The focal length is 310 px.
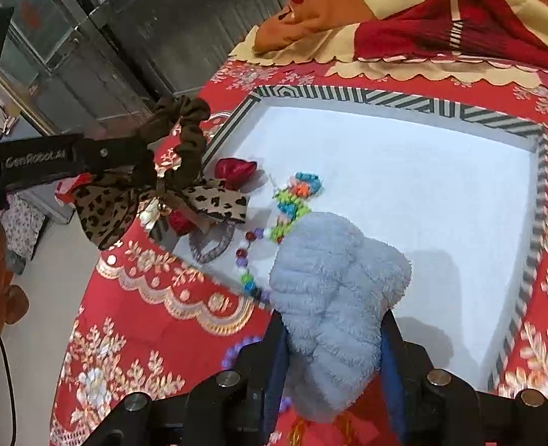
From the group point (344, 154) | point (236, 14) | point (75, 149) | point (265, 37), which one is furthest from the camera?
point (236, 14)

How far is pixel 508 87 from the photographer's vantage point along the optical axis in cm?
26.1

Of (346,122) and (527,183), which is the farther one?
(346,122)

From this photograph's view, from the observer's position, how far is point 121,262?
37.6 centimetres

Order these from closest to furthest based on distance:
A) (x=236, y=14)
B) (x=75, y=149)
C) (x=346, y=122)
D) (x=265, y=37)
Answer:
(x=75, y=149), (x=346, y=122), (x=265, y=37), (x=236, y=14)

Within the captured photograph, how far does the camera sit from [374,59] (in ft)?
1.191

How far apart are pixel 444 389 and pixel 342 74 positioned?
398 mm

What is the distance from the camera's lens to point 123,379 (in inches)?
11.30

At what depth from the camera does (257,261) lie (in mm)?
279

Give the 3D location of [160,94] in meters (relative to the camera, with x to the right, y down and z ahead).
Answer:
(-0.486, -0.526, 1.169)

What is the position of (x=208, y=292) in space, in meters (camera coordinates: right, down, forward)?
(-0.064, 0.065, 0.291)

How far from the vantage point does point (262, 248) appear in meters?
0.284

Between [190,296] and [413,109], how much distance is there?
0.285m

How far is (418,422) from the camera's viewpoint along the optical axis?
56 mm

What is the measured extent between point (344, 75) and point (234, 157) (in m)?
0.181

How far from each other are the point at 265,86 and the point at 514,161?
0.291 meters

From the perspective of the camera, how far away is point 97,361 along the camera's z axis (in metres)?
0.317

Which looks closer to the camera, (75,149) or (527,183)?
(75,149)

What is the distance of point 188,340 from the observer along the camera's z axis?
0.274m

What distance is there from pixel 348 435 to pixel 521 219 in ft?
0.697

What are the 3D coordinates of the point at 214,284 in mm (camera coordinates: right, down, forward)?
(-58, 58, 292)

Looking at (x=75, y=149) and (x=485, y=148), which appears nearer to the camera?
(x=75, y=149)

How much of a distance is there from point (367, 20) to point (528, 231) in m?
0.376
